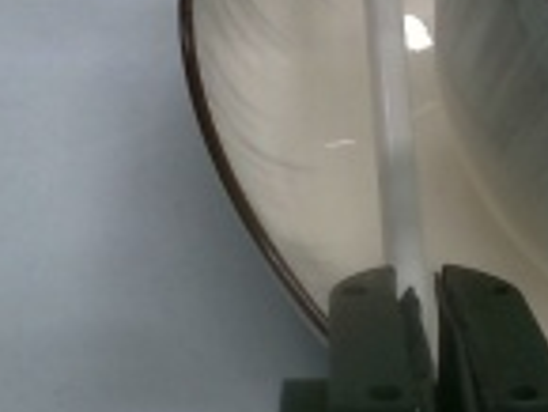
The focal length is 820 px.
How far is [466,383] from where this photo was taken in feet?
0.267

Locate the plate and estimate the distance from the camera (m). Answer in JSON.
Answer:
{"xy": [266, 77], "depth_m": 0.162}

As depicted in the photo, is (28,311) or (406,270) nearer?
(406,270)

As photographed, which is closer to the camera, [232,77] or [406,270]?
[406,270]

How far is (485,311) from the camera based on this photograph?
9.2 cm

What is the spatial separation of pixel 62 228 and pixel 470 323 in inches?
3.27

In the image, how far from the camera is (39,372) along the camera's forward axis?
0.132 m

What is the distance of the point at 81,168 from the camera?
0.155 meters

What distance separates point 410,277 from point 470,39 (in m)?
0.035

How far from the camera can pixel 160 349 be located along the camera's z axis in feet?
0.457

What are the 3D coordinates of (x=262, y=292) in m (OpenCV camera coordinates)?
(-0.002, 0.016, 0.150)

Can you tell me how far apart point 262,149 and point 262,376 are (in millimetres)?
41

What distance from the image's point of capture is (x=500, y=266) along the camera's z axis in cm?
15.8

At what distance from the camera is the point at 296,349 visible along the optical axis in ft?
0.476

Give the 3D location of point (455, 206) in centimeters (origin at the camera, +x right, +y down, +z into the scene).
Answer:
(3.6, 0.0, 16.2)

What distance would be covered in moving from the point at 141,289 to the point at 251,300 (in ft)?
0.064

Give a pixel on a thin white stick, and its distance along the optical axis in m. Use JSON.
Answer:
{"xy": [383, 77], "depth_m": 0.138}

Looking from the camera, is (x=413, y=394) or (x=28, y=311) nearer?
(x=413, y=394)

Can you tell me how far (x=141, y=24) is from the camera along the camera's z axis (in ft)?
0.583
